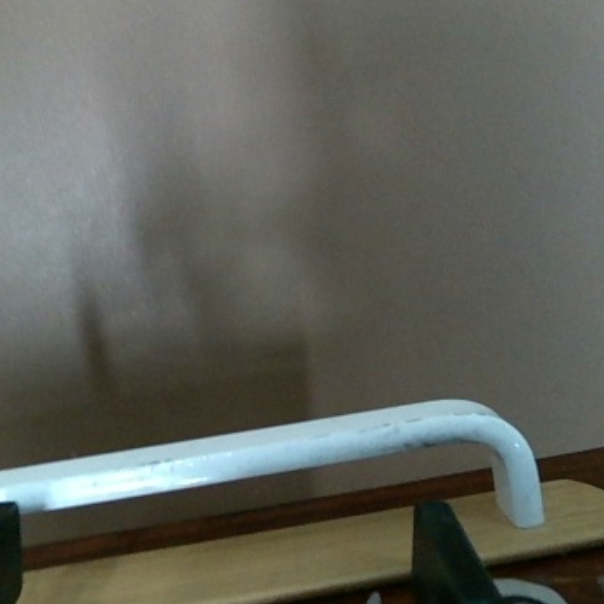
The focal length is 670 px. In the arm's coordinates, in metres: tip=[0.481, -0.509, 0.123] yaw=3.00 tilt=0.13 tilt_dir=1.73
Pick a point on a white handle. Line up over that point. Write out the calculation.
White handle: pixel (215, 459)
Spot straight below the gripper: (225, 347)
Offset right in the image ≈ -0.001 m
Offset up in the image ≈ 0.018 m (as if seen from straight overhead; perspective puts the point's pixel below the landing spot)
Image right, in the arm's axes = (cos(yaw), sin(yaw)) = (cos(3.00), sin(3.00)) = (-0.990, 0.141)
Image up, in the arm's axes = (-sin(yaw), cos(yaw)) = (-0.141, -0.990)
Move = offset right · image right + offset up · image up = -0.001 · (-0.990, 0.141) + 0.018 · (-0.141, -0.990) = (-0.002, -0.018) m
Target = tip + move = (0.481, -0.509) + (-0.002, -0.018) = (0.479, -0.527) m
Distance to move = √((-0.002)² + (-0.018)²) = 0.018 m
Already lined up (within 0.02 m)? 0.018 < 0.02, so yes
